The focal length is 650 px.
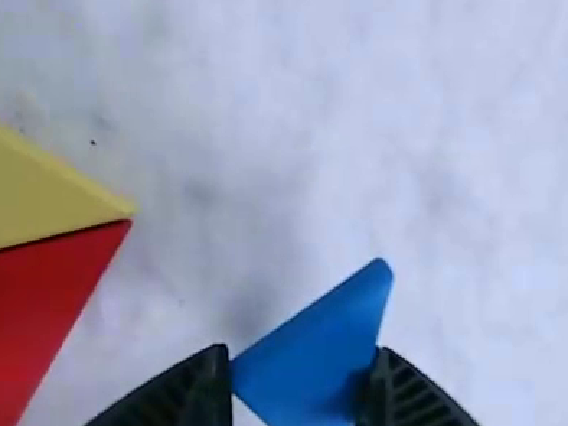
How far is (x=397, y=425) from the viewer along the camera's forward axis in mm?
102

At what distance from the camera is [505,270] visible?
0.474ft

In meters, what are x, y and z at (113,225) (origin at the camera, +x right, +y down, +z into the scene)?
(-0.035, 0.003, 0.133)

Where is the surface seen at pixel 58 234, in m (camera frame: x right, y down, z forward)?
(-0.046, 0.004, 0.133)

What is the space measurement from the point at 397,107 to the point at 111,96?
2.32 inches

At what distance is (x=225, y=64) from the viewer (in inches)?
5.31

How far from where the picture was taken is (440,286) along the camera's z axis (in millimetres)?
145

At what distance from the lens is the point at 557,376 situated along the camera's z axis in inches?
5.88

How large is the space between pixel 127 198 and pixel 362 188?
5.0cm

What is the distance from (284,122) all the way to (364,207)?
0.025m

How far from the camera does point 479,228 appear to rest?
143 millimetres

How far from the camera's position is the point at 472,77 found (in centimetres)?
13.7

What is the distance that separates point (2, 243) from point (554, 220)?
0.117 m

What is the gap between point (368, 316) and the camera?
0.119m

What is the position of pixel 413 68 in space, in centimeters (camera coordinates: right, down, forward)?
(2.6, -2.9, 13.6)

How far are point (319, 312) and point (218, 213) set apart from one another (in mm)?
35

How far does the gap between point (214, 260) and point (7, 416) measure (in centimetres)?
5.7

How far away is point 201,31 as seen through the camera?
0.134 metres
